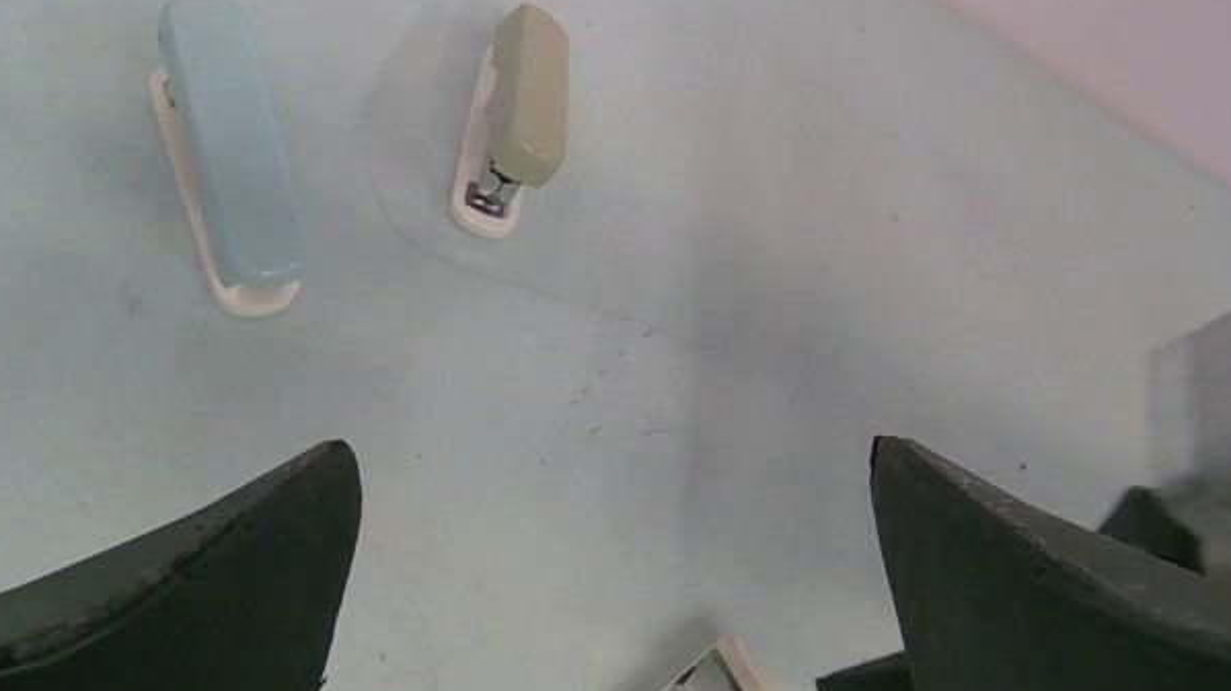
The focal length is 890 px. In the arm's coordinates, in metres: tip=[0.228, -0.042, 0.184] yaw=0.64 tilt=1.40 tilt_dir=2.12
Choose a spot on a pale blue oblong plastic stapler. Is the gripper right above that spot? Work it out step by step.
Pale blue oblong plastic stapler: at (210, 85)
Going straight down, the gripper lands at: (360, 641)
Gap right in the picture ≈ -0.084 m
Gap up in the picture ≈ 0.164 m
Picture right, in the arm's axes = (cos(yaw), sin(yaw)) = (cos(0.64), sin(0.64)) = (0.802, 0.597)
Picture up, in the arm's axes = (-sin(yaw), cos(yaw)) = (-0.597, 0.802)
Move = gap right × picture right + gap up × picture up = -0.084 × (0.802, 0.597) + 0.164 × (-0.597, 0.802) = (-0.165, 0.081) m
Goal = tip + move = (0.228, -0.042) + (-0.165, 0.081) = (0.063, 0.039) m
Distance to move = √((-0.165)² + 0.081²) = 0.184 m
Lined up (within 0.02 m)? 0.184 ≥ 0.02, so no
